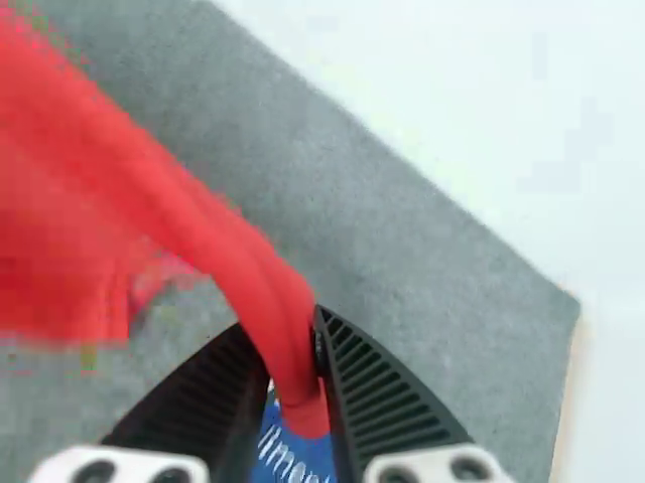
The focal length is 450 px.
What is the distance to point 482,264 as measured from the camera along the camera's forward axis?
0.503m

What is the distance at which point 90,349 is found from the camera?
0.982 ft

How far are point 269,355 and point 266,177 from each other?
288mm

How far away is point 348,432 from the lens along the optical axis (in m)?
0.087

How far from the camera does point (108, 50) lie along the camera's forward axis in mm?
344

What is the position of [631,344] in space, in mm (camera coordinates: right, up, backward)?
(343, -118, -523)

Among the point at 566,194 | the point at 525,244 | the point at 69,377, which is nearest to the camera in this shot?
the point at 69,377

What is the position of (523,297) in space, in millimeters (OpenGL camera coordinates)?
(220, -64, -527)

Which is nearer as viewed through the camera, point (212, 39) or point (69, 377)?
point (69, 377)

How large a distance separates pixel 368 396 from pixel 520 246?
48.0 centimetres

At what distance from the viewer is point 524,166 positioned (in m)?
0.440

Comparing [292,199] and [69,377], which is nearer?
[69,377]

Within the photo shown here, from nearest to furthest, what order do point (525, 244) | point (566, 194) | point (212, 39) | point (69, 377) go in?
point (69, 377) < point (212, 39) < point (566, 194) < point (525, 244)

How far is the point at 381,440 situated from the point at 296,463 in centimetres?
22.6

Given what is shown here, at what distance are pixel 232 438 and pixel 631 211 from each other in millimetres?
478

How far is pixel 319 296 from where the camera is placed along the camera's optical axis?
393mm

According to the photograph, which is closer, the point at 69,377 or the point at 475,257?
the point at 69,377

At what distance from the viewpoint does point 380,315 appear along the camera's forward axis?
0.422 meters

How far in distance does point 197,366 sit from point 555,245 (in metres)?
0.500

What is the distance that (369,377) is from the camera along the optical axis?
0.336 feet

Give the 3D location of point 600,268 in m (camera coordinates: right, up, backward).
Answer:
(0.306, -0.030, -0.522)

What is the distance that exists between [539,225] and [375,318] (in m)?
0.222

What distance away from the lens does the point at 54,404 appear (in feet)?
0.932
